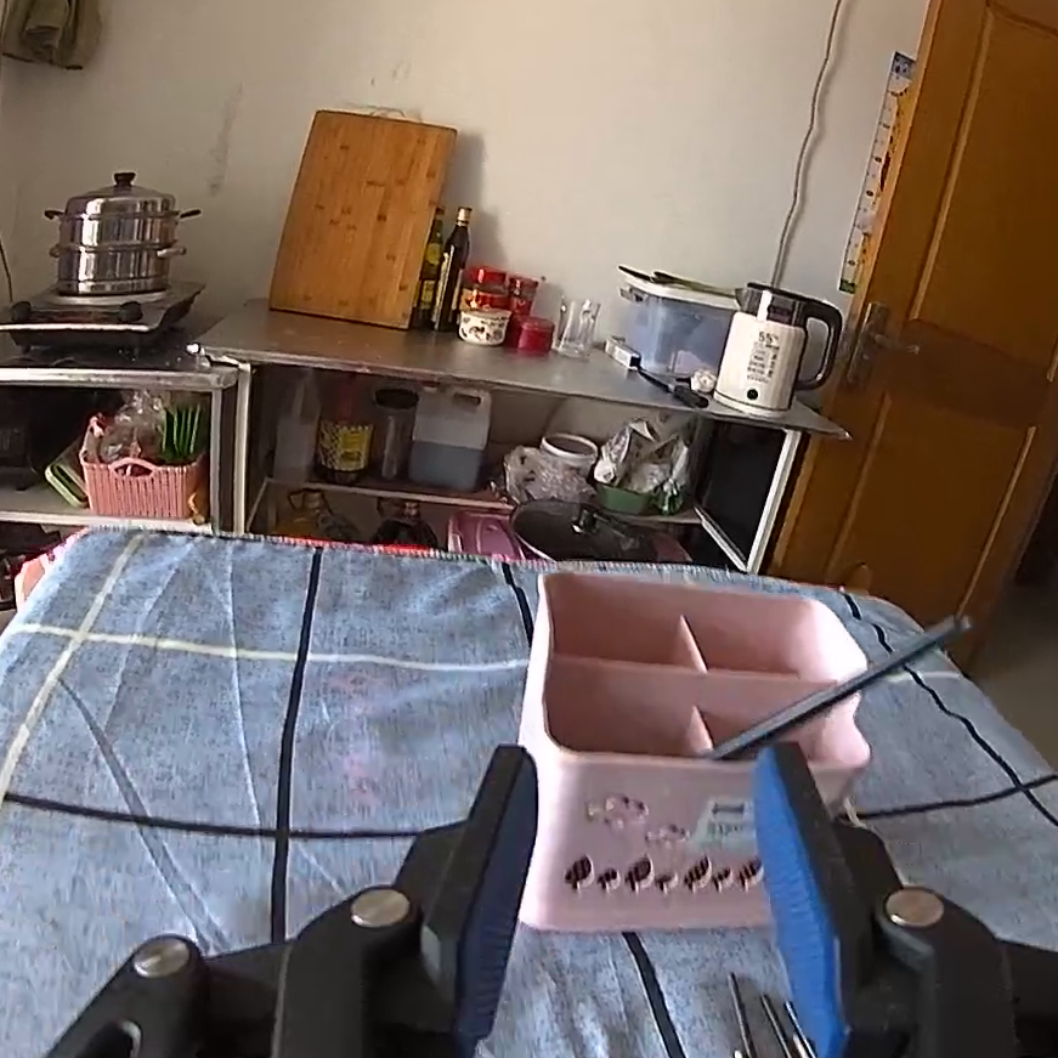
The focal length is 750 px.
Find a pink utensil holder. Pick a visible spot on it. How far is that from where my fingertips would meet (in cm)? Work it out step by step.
Where the fingertips would meet: pixel (640, 767), depth ≈ 13.1 cm
Pink utensil holder: pixel (641, 672), depth ≈ 32.0 cm
Ahead = object depth - fingertip depth = 32.0 - 13.1 = 18.9 cm
Right of the fingertips ≈ 0.0 cm
Down from the fingertips ≈ 0.8 cm
Straight-line distance = sqrt(ahead^2 + right^2 + down^2) = sqrt(18.9^2 + 0.0^2 + 0.8^2) = 18.9 cm
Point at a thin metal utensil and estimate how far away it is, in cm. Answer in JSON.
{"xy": [837, 694], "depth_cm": 26.6}
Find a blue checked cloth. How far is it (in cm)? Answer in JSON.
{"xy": [95, 803], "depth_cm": 28.9}
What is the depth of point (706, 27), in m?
1.36
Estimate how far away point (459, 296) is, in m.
1.47
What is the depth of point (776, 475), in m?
1.45
